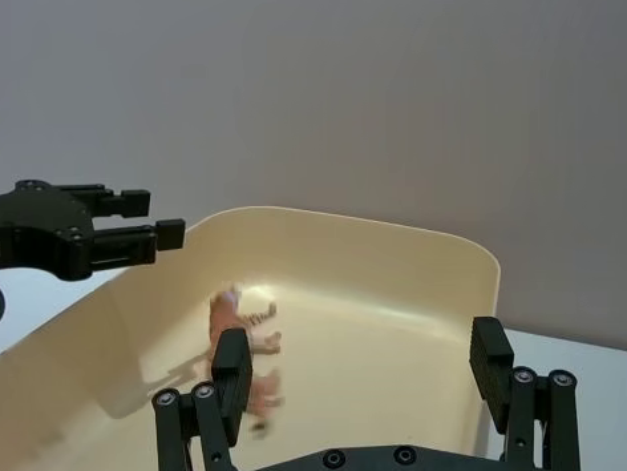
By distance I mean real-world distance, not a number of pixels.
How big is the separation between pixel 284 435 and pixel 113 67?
1.110 ft

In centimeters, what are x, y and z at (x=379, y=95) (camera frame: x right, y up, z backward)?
(5.1, 10.8, -39.6)

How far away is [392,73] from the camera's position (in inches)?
15.16

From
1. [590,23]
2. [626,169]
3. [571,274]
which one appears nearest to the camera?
[590,23]

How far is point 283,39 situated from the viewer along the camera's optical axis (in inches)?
15.78

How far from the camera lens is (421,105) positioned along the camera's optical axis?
0.389m

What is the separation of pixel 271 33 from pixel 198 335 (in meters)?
0.250

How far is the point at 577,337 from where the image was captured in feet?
1.414

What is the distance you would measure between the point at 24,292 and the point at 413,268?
1.202ft

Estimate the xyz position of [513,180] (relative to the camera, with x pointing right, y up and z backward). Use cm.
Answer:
(15.4, 4.3, -39.1)

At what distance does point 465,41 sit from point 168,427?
1.046 feet

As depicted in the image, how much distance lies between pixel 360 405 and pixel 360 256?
12.7 centimetres

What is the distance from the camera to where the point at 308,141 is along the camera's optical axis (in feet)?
1.427

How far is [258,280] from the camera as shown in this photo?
0.484 m

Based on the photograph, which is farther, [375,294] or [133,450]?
[375,294]

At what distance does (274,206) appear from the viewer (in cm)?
46.6

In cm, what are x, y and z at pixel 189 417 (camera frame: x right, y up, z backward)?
(-3.5, -5.1, -15.1)

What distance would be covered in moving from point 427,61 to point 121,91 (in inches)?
10.67

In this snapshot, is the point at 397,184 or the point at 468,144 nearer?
the point at 468,144

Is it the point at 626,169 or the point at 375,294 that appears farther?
the point at 375,294

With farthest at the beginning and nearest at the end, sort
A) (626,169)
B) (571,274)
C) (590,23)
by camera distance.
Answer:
(571,274), (626,169), (590,23)

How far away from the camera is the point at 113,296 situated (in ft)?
1.235

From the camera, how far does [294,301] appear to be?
1.557 feet
